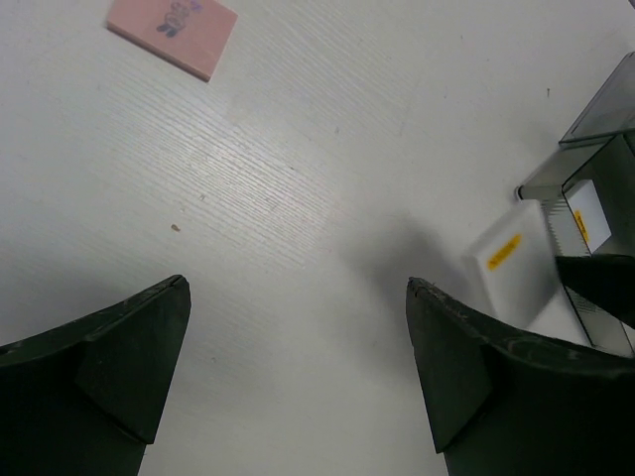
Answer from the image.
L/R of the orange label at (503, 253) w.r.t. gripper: Right
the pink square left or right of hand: Left
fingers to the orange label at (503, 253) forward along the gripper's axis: 7.3 cm
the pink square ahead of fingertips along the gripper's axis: 20.6 cm
